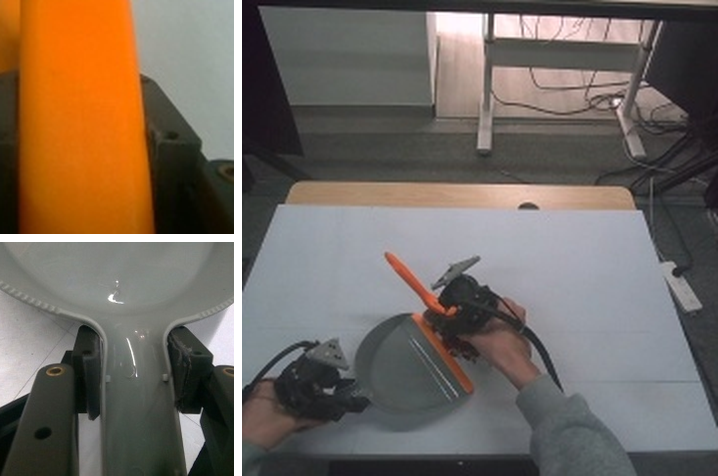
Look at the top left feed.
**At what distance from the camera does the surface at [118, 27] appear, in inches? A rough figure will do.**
3 inches

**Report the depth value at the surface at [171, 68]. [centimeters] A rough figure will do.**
16 centimeters

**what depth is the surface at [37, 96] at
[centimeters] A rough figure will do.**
8 centimeters

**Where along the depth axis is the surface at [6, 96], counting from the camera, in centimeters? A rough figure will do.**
9 centimeters

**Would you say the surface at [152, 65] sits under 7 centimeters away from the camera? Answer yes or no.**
No

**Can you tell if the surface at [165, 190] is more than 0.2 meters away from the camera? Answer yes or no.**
No

